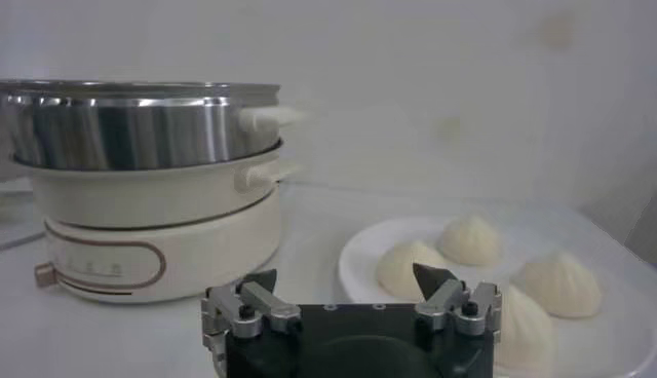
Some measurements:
Camera-to-surface at column 612, row 226 range?
Options: 44.0 cm | 64.5 cm | 30.1 cm | 20.6 cm
64.5 cm
Work out how far the surface at column 56, row 134 is from the camera's viewpoint.
Options: 77.8 cm | 46.4 cm | 27.7 cm
27.7 cm
In this picture, how far from the camera is the surface at column 167, row 209?
Options: 50.4 cm | 32.0 cm
32.0 cm
Quick one: depth of the surface at column 56, row 303?
Options: 35.9 cm | 76.1 cm
35.9 cm
From where the camera sits, does the surface at column 359, row 208 lie nearer than the surface at column 617, row 353?
Options: No | Yes
No
Compute the depth of the surface at column 587, row 27 in camera coordinates.
Options: 119.9 cm | 254.8 cm | 56.4 cm
56.4 cm
What distance separates the surface at column 56, row 134 from the surface at column 612, row 226?
Options: 86.0 cm | 43.5 cm | 22.0 cm | 11.2 cm
86.0 cm
